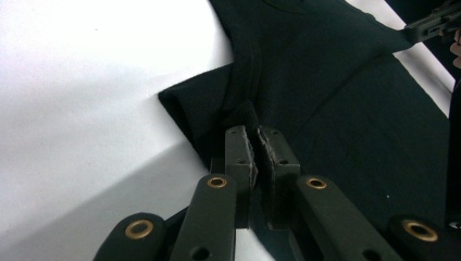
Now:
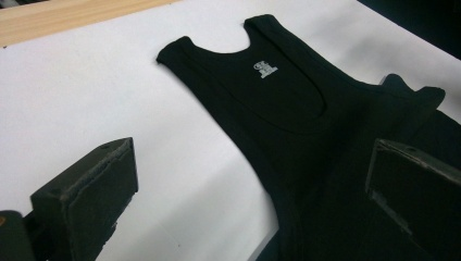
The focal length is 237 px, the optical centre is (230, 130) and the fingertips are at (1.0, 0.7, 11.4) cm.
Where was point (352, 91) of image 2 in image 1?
[329, 0]
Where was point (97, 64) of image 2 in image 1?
out of view
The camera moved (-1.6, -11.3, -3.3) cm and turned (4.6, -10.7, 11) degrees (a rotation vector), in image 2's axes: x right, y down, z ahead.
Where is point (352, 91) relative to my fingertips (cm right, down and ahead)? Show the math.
Same point in image 1: (329, 0)
Lens distortion: small
Corrected for the turn = (329, 0) rotated by (-4.6, 10.7, -11) degrees = (352, -8)
Parallax in y = -8 - 91 = -99 px
Pixels from centre = -8 - 130 = -138 px
Depth = (focal length * move down - pixels from centre * move ahead) / parallax = (237 * (-11.3) - (-138) * (-3.3)) / (-99) = (-2678.1 - 455.4) / (-99) = -3133.5 / (-99) = 31.7 cm
Right of the camera ≈ 16.5 cm
Down from the camera ≈ -5.2 cm
From the fingertips = (right, down, depth) - fingertips = (16.5, -5.2, 31.7) - (1.0, 0.7, 11.4) = (15.5, -5.9, 20.3) cm
Between the fingers? no
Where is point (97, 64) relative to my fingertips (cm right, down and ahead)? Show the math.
Same point in image 1: out of view, so can't triangulate
Depth by eye ≈ 24.2 cm
Right of the camera ≈ -13.8 cm
Down from the camera ≈ -6.8 cm
From the fingertips = (right, down, depth) - fingertips = (-13.8, -6.8, 24.2) - (1.0, 0.7, 11.4) = (-14.8, -7.5, 12.8) cm
Between the fingers? no
